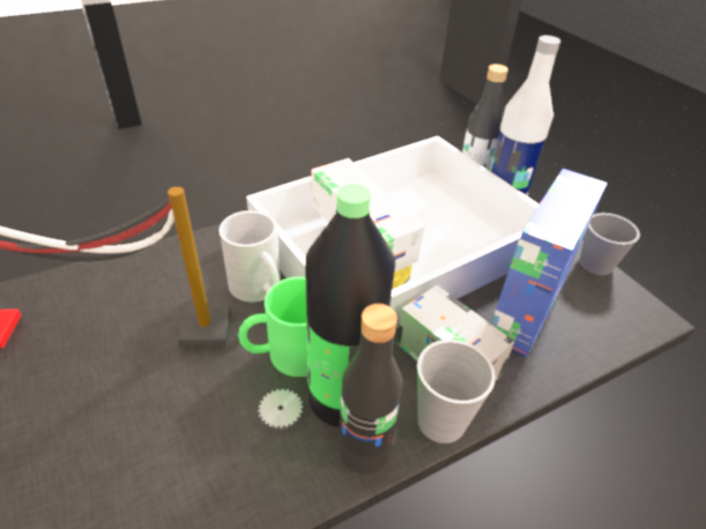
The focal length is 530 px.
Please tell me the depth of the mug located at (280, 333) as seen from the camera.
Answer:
~63.4 cm
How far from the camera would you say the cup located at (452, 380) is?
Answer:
~64.0 cm
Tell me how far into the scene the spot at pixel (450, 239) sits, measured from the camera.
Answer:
~90.0 cm
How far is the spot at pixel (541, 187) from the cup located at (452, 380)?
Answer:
~211.9 cm
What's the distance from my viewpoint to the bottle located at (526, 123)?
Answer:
~84.0 cm
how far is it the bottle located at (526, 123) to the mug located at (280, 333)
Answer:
~52.0 cm
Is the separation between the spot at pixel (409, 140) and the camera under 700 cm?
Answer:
yes
